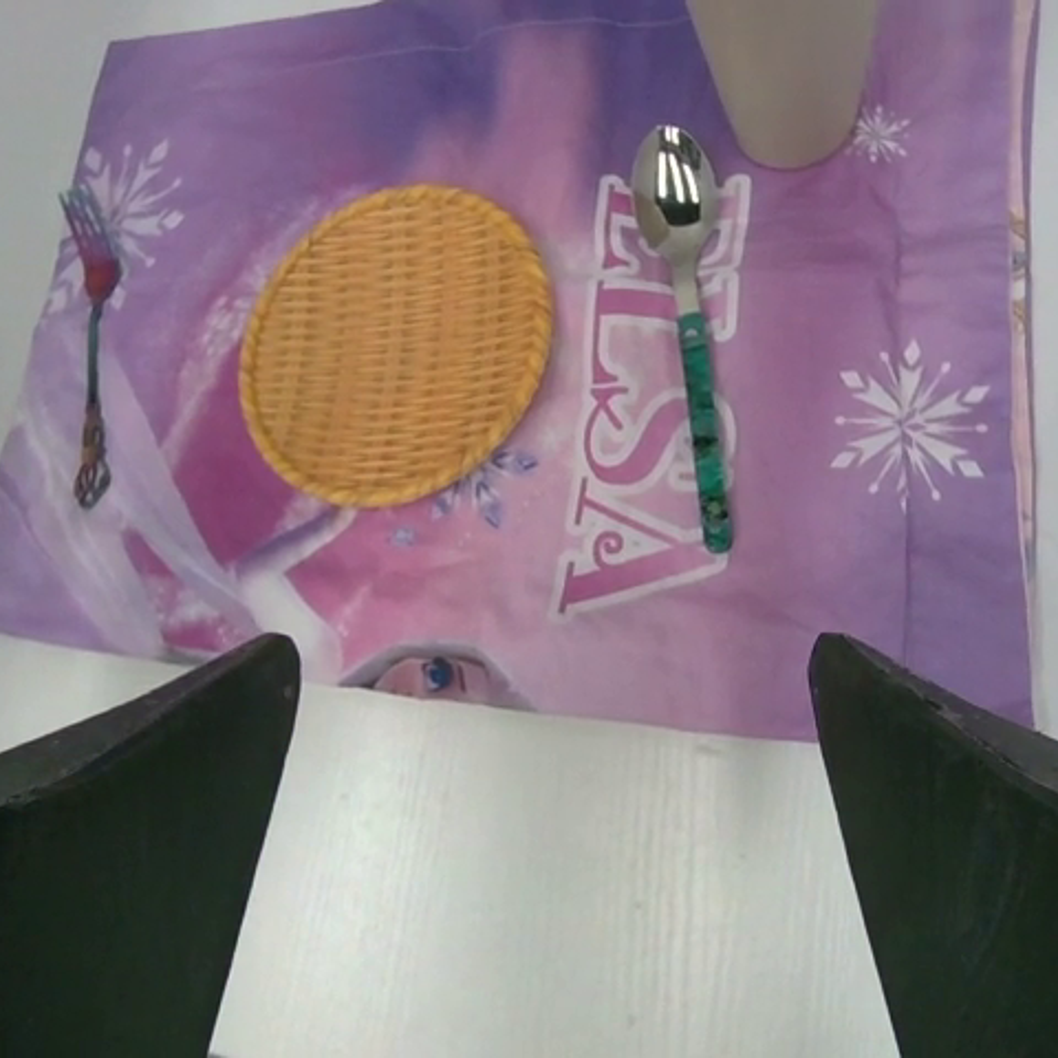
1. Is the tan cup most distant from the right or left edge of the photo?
Left
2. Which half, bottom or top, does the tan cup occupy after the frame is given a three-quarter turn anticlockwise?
Bottom
